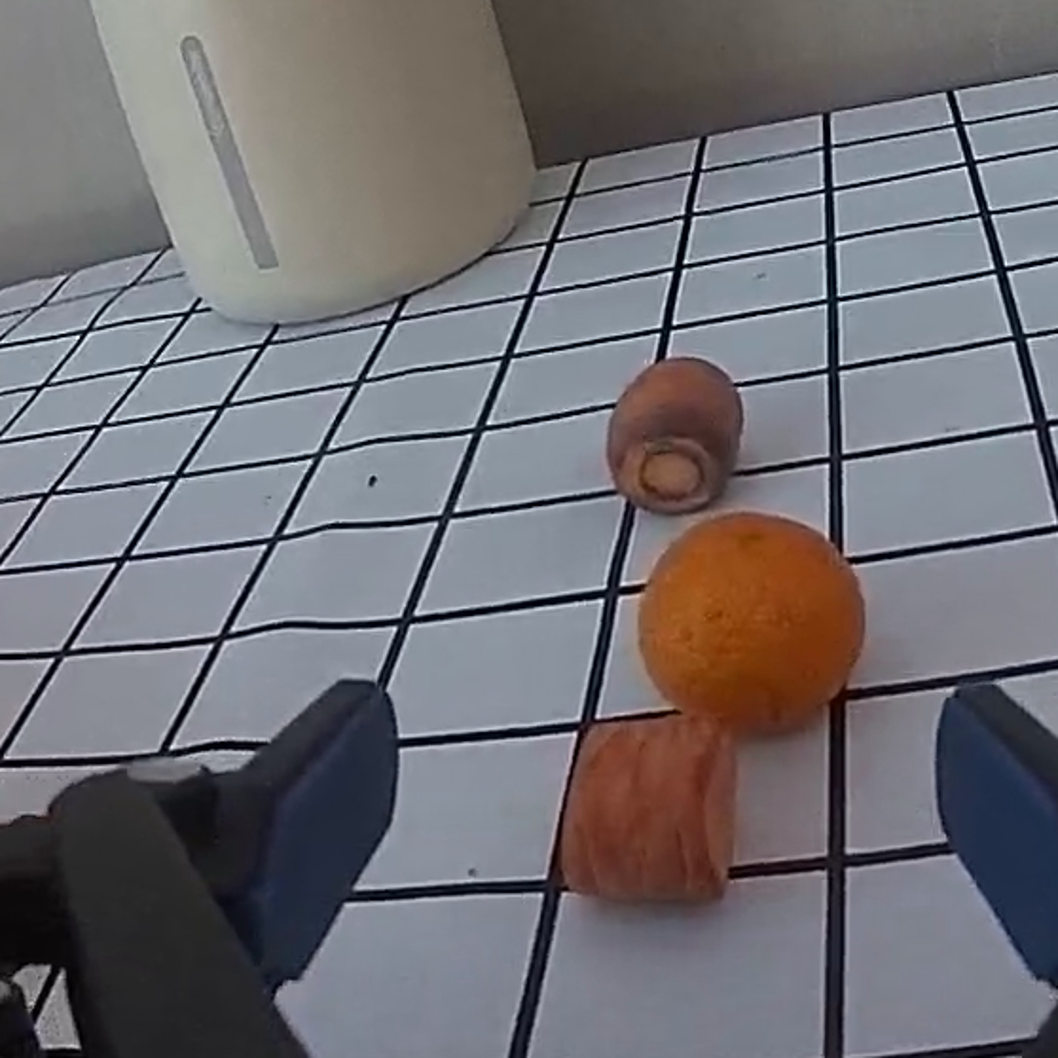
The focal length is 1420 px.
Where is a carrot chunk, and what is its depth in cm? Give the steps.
Pixel: (649, 808)
Opposite edges: (645, 904), (653, 715)
Size in pixels = √((653 - 645)² + (904 - 715)²) = 189 px
Actual size ≈ 3.0 cm
Depth = focal length × actual size / size in pixels = 1420 × 3.0 / 189 = 22.5 cm
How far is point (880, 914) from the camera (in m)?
0.20
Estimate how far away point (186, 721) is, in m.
0.29
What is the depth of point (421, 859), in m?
0.24
